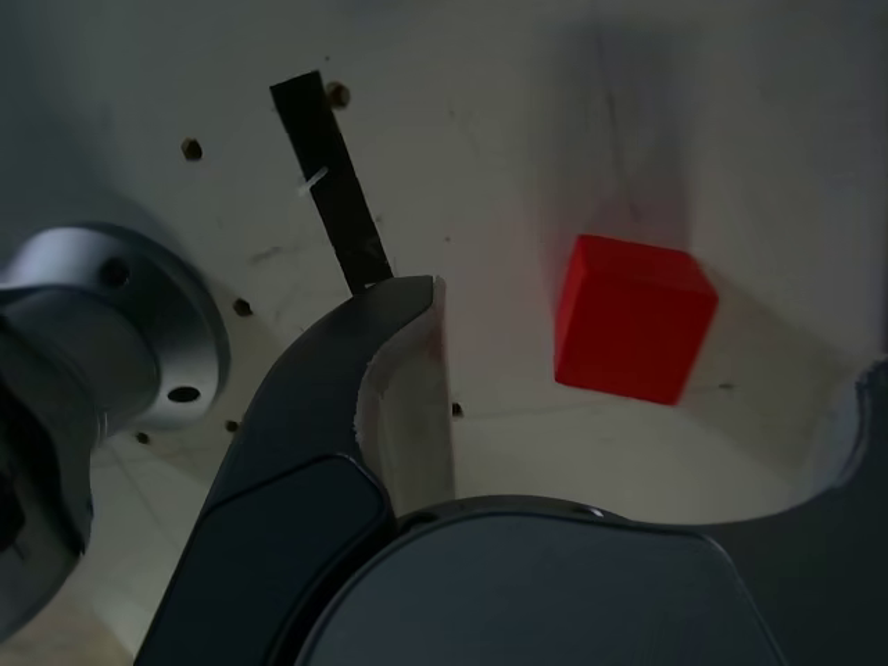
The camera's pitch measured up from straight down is 30°.
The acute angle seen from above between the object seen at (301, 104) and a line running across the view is 72°.
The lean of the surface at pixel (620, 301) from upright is 87°.
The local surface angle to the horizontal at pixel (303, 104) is 0°.
